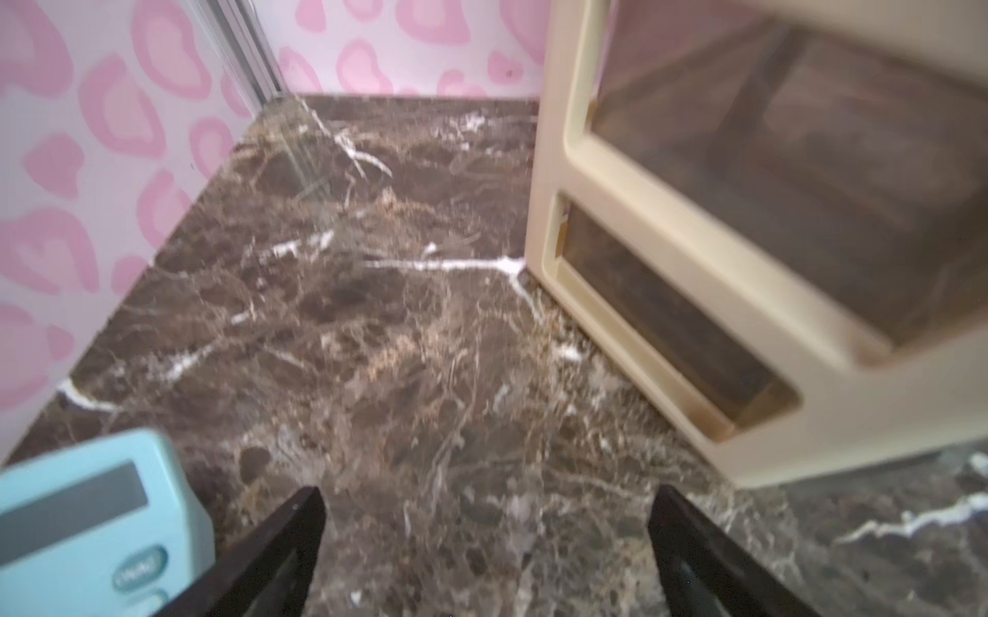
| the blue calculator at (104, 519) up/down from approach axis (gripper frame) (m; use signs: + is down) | 0.041 |
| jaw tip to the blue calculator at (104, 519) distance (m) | 0.154 |
